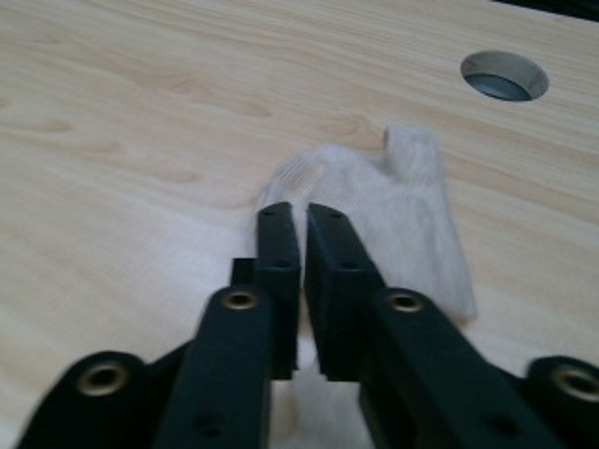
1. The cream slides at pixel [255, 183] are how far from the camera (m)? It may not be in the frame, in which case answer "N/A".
N/A
